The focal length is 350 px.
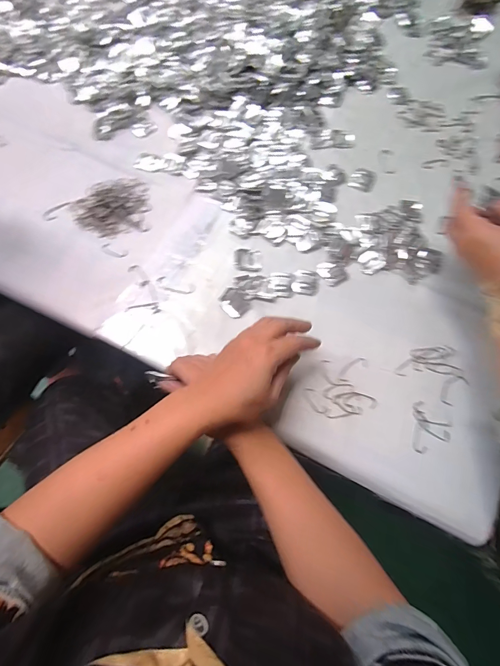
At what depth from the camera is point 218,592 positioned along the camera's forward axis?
10.00 inches

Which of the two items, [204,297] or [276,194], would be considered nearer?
[204,297]

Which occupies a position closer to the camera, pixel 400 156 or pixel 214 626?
pixel 214 626

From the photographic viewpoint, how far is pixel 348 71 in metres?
0.578

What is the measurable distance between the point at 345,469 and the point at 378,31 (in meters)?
0.745

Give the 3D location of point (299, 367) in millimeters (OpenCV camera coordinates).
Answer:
(61, 43, 429)

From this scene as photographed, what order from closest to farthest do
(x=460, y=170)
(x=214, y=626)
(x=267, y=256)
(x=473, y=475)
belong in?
(x=214, y=626) → (x=473, y=475) → (x=267, y=256) → (x=460, y=170)

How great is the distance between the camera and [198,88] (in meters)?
0.542

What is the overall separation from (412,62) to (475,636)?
0.957 m

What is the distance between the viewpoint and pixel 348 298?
0.464m

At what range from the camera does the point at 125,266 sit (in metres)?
0.467

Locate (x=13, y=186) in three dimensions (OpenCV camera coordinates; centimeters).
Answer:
(-34.8, -21.5, 50.4)

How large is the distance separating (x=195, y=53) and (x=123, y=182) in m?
0.257

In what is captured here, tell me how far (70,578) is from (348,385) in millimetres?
330

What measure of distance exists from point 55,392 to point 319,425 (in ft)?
1.324

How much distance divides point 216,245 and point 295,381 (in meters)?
0.216

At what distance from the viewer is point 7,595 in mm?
231

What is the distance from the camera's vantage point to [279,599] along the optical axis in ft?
0.894

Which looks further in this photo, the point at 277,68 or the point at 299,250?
the point at 277,68

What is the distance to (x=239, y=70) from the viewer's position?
21.31 inches

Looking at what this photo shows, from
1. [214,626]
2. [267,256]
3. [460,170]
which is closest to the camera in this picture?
[214,626]

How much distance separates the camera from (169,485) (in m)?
0.442

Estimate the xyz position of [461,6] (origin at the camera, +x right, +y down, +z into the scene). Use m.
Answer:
(0.394, -0.610, 0.659)
